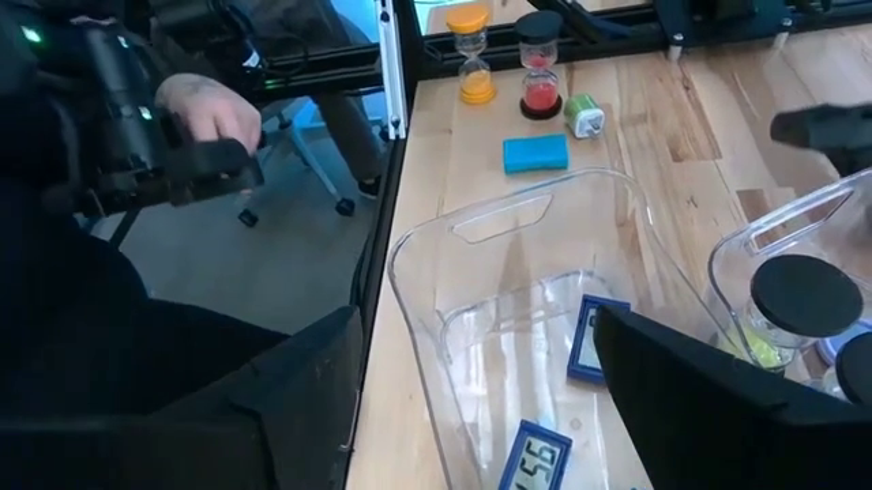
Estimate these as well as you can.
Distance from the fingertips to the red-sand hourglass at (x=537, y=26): 0.393 metres.
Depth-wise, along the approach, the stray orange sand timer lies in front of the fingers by 0.424 metres.
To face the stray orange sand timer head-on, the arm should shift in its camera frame up.
